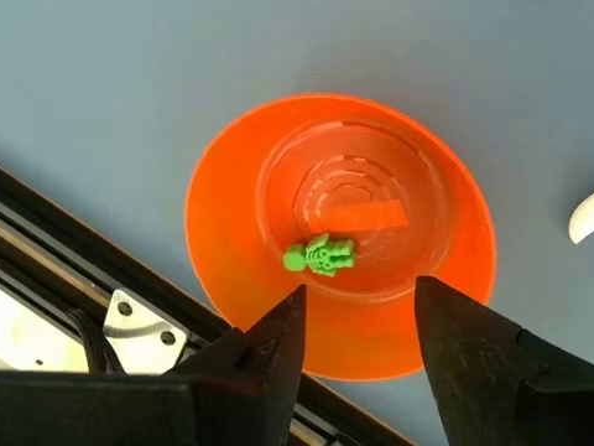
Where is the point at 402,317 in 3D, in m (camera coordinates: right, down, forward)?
(0.050, 0.044, 0.185)

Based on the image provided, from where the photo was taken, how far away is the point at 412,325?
0.588 feet

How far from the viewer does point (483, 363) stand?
66mm

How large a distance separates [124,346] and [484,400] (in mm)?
224

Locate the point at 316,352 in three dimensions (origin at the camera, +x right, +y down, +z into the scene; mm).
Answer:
(9, 59, 183)

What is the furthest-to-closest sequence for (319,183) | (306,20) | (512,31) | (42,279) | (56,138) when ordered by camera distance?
1. (42,279)
2. (56,138)
3. (319,183)
4. (306,20)
5. (512,31)

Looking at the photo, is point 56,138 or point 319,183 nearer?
point 319,183

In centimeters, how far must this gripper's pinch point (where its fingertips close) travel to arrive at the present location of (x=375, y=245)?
8.2

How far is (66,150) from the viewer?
0.23 metres

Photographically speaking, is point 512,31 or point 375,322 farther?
point 375,322

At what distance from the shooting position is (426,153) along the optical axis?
160 millimetres

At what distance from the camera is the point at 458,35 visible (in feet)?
0.48

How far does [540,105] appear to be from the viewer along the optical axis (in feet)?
0.48

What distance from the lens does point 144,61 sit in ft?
0.62

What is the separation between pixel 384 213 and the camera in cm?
18.0

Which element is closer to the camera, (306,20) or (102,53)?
(306,20)

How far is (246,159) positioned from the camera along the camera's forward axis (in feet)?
0.56

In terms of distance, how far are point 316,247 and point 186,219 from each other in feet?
0.20

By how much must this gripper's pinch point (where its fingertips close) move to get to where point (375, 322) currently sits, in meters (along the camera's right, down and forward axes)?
(0.023, 0.027, 0.080)

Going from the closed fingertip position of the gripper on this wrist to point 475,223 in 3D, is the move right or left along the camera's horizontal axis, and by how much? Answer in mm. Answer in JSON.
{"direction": "right", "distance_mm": 48}

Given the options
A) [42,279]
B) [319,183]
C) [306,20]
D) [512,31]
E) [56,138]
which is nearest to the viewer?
[512,31]

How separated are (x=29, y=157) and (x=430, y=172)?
22.2cm

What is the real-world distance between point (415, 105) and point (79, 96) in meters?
0.17

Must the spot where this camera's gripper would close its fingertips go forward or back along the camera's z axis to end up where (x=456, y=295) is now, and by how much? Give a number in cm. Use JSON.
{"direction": "back", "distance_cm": 2.0}

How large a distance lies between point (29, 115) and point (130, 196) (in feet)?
0.23

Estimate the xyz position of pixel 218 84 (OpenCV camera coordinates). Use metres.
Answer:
(-0.035, -0.062, 0.183)

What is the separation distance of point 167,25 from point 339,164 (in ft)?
0.32
